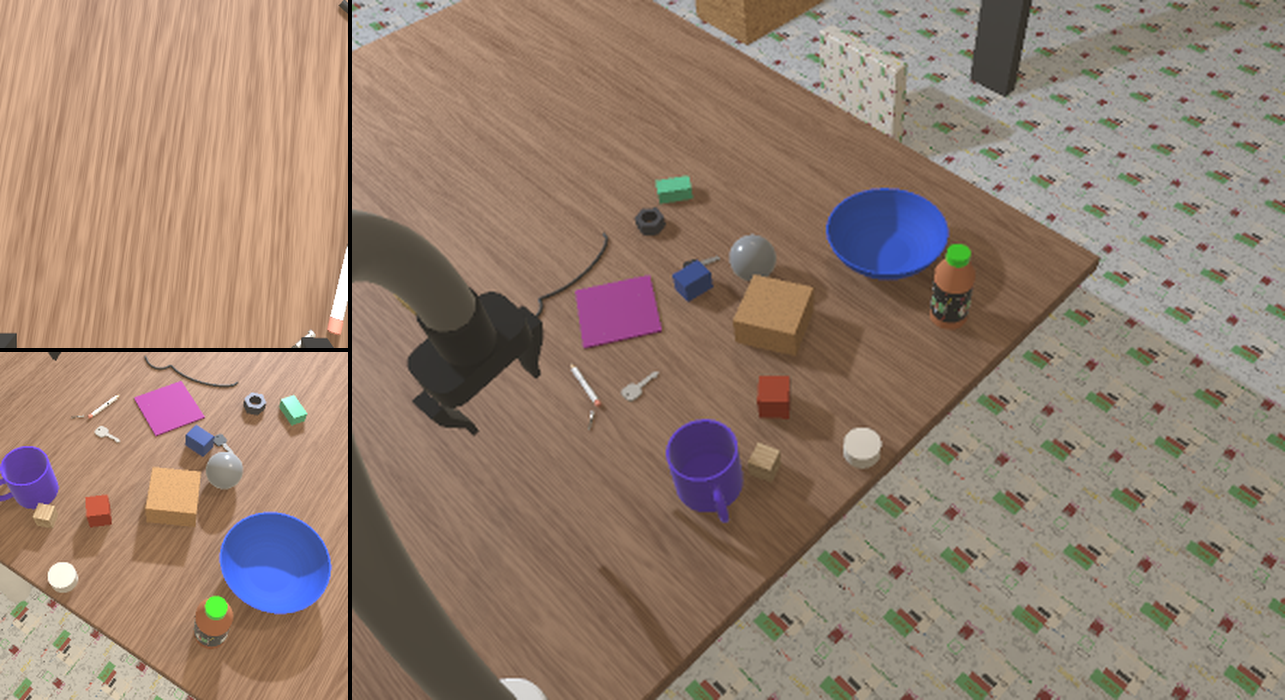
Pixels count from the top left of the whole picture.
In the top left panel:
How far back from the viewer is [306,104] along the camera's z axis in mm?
280

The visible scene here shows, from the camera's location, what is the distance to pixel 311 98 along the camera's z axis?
0.280 meters

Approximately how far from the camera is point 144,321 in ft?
0.859

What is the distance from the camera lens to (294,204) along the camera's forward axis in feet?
0.895

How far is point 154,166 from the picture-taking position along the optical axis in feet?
0.891

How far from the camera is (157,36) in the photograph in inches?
11.04

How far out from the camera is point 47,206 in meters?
0.267

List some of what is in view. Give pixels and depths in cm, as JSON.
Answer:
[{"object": "bolt", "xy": [294, 347], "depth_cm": 26.0}]

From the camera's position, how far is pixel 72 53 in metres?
0.277

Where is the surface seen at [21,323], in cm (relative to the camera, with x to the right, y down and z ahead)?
(-8.1, 8.0, 25.9)

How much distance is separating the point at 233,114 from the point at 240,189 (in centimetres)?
4.5

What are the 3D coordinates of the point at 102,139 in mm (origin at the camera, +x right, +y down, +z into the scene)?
(-41, -20, 272)
